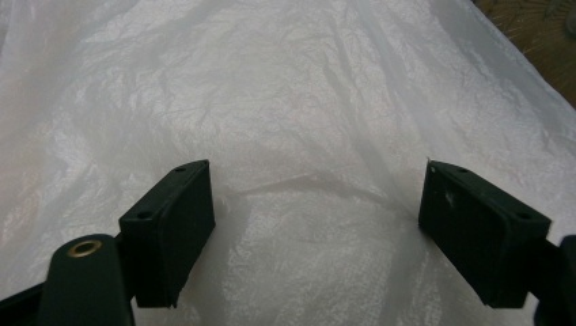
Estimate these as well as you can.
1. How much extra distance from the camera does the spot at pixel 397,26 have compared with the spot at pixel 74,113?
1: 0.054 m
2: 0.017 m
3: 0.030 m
3: 0.030 m
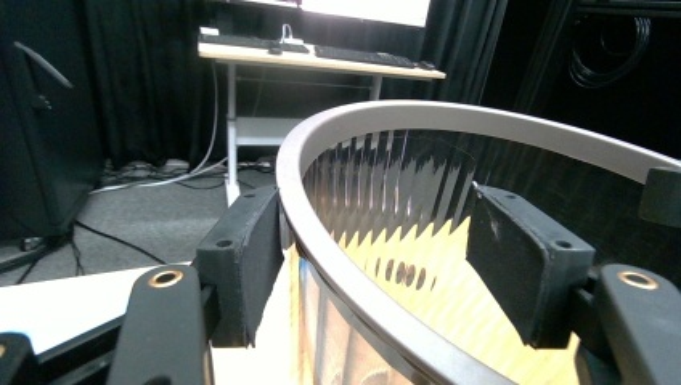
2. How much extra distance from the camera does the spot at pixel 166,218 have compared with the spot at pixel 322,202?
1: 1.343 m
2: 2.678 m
1: 1.343 m
